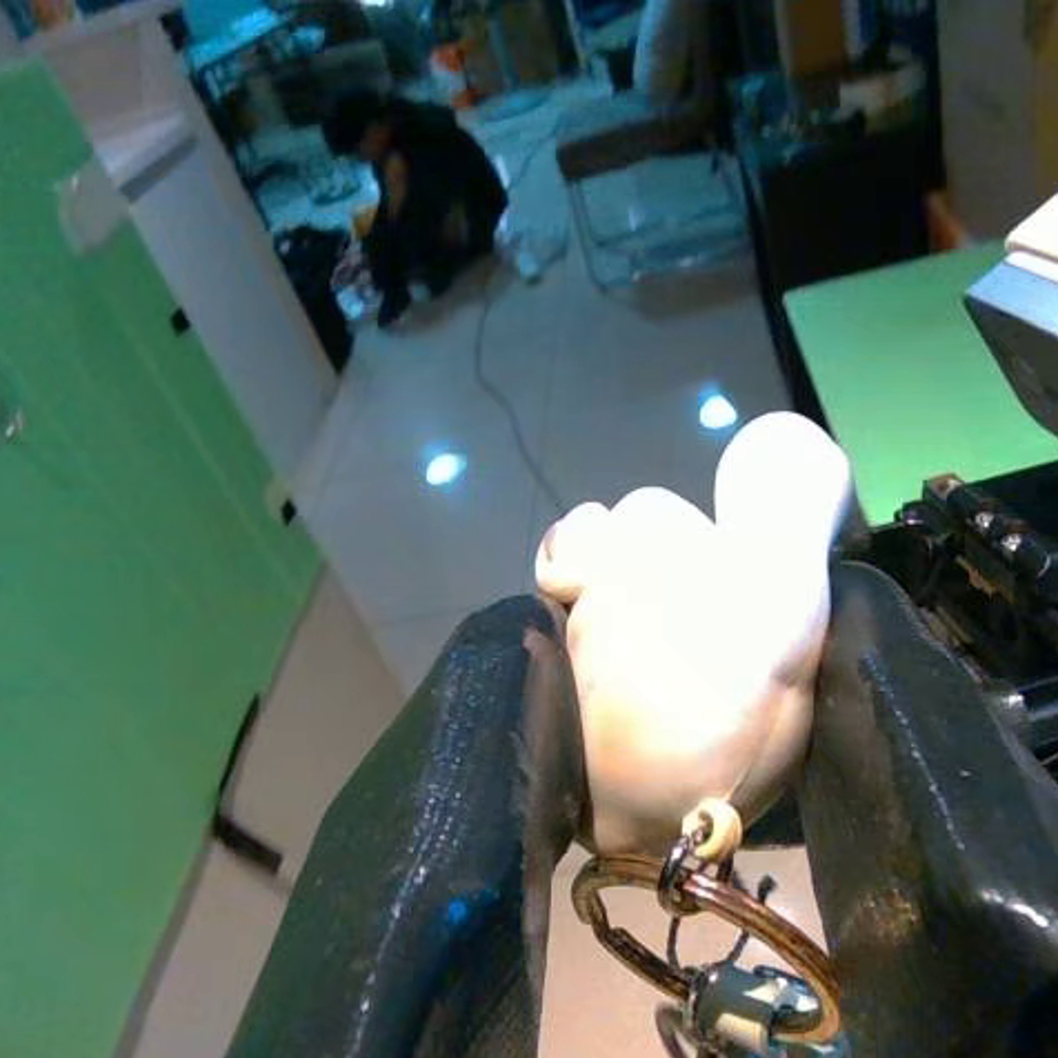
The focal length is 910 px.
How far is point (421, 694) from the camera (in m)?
0.077
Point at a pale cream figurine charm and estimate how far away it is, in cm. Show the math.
Pixel: (696, 623)
Edge pixels: (568, 631), (824, 637)
Apparent size = √((824 - 568)² + (637 - 631)²) = 256 px
True size ≈ 2.5 cm
Distance = focal length × true size / apparent size = 910 × 2.5 / 256 = 8.9 cm
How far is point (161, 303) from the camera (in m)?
0.699
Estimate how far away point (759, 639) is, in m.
0.083
